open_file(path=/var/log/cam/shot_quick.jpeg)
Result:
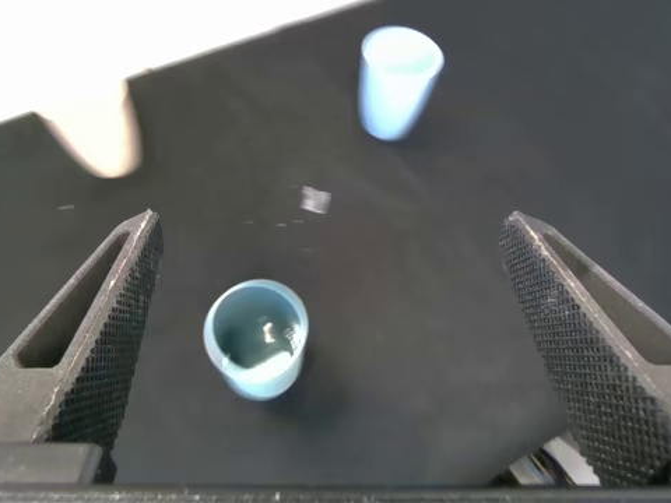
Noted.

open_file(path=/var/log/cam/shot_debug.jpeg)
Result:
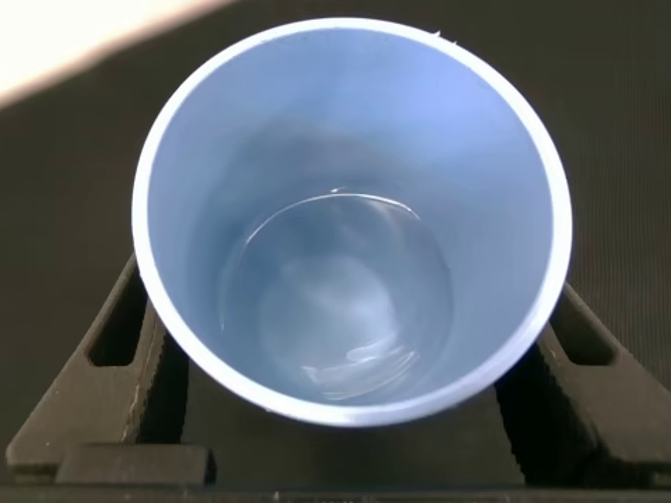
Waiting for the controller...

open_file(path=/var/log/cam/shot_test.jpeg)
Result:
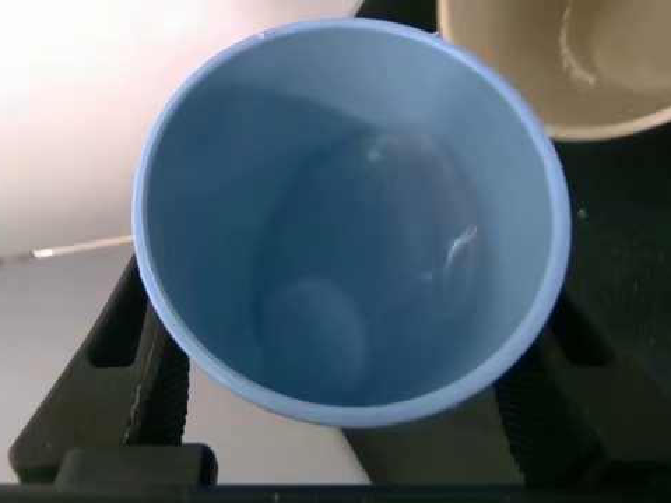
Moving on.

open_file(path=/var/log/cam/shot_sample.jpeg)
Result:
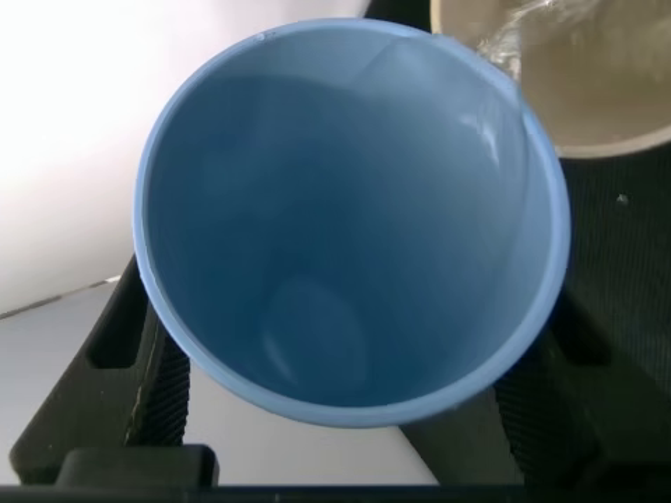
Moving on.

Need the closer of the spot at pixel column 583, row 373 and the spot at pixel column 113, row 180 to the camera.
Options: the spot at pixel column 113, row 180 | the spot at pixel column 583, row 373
the spot at pixel column 583, row 373
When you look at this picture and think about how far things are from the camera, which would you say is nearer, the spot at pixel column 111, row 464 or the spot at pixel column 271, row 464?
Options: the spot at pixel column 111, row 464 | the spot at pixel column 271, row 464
the spot at pixel column 111, row 464
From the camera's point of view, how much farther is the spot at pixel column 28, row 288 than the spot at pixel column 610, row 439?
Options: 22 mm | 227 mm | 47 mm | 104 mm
227 mm
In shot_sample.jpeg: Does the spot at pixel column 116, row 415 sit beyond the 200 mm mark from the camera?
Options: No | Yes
No
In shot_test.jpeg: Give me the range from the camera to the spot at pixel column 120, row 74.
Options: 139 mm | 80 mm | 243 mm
243 mm
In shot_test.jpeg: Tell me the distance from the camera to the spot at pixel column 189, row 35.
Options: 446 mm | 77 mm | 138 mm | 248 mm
248 mm
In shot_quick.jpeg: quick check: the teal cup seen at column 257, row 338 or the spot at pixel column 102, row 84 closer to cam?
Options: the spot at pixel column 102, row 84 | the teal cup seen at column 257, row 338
the teal cup seen at column 257, row 338
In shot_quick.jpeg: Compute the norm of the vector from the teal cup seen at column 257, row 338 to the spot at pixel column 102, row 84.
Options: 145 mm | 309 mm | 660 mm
309 mm
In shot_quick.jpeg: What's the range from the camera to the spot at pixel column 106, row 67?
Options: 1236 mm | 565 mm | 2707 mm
565 mm
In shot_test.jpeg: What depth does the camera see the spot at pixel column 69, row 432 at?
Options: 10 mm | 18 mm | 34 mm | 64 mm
64 mm
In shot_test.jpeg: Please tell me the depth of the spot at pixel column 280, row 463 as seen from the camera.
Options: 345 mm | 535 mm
345 mm
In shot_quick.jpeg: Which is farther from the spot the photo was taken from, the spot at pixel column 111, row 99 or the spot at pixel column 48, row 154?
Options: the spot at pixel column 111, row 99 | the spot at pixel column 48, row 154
the spot at pixel column 48, row 154
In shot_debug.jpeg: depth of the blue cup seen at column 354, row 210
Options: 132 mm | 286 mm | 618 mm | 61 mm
132 mm
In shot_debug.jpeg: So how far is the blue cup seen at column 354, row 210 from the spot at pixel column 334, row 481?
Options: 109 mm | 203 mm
109 mm
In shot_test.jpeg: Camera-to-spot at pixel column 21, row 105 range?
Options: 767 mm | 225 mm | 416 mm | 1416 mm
225 mm
